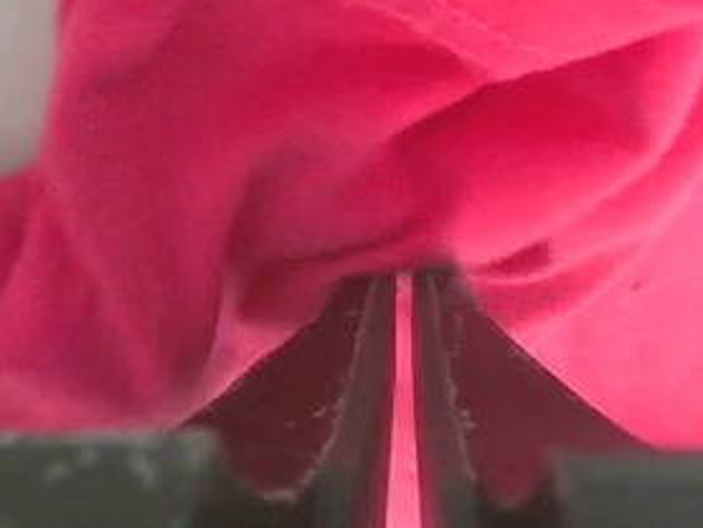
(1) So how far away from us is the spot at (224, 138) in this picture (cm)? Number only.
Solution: 11.2
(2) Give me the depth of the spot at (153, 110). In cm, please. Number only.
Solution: 11.0
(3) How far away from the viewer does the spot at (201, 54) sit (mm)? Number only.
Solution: 108
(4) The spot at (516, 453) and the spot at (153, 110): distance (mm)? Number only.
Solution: 57
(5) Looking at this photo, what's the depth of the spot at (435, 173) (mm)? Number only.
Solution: 121
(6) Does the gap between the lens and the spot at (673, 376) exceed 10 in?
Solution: No.
